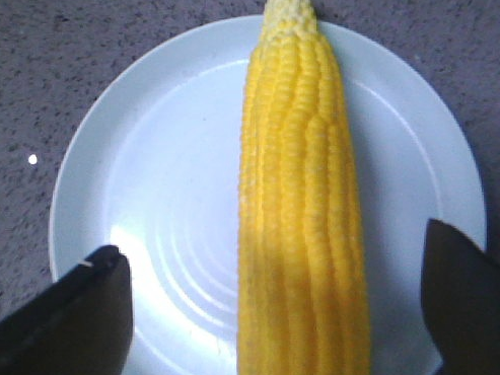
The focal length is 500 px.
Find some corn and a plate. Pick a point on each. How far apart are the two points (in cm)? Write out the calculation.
Corn: pixel (303, 345), depth ≈ 17.5 cm
Plate: pixel (149, 170), depth ≈ 24.1 cm
Offset across the image ≈ 9.0 cm
Depth offset = 24.1 − 17.5 = 6.6 cm
Straight-line distance = √(offset across the image² + depth offset²) = √(9.0² + 6.6²) = 11.2 cm
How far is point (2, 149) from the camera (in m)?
0.257
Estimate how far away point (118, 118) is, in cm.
24.1
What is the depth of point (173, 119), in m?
0.245
